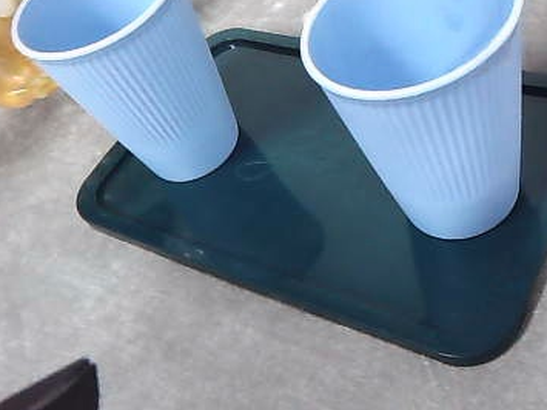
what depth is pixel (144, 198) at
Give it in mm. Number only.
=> 399
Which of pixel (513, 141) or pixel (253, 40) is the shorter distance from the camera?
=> pixel (513, 141)
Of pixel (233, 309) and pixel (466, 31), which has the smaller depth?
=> pixel (466, 31)
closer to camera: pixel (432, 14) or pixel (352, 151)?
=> pixel (432, 14)
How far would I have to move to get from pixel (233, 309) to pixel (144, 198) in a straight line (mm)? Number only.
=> 99
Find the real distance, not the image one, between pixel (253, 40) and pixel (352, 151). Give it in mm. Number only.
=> 123
